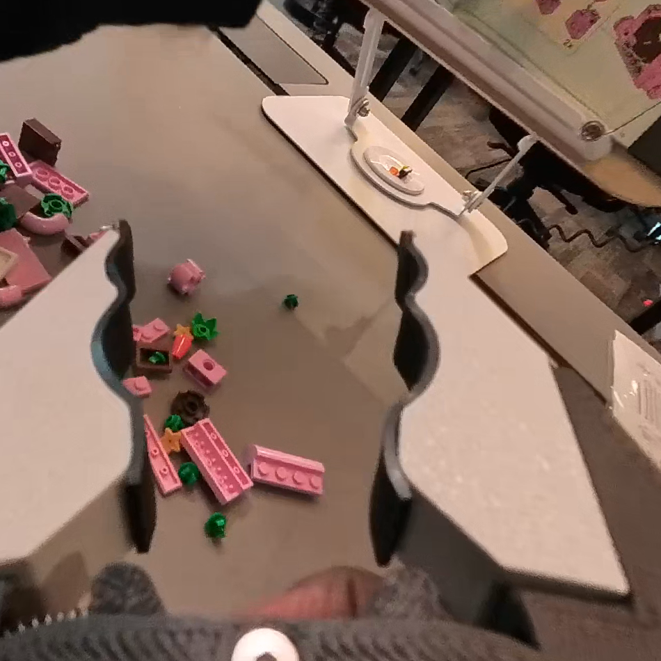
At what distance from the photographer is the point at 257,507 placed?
0.226m

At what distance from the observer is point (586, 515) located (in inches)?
2.89

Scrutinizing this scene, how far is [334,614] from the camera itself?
0.207 meters

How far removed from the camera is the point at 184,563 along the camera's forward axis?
0.645 ft

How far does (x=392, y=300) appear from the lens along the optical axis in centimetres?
37.5

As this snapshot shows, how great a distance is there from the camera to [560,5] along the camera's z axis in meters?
0.333

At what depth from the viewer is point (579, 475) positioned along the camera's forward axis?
7.8 centimetres

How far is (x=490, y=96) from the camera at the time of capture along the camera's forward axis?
354 mm

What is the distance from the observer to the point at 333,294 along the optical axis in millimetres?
343
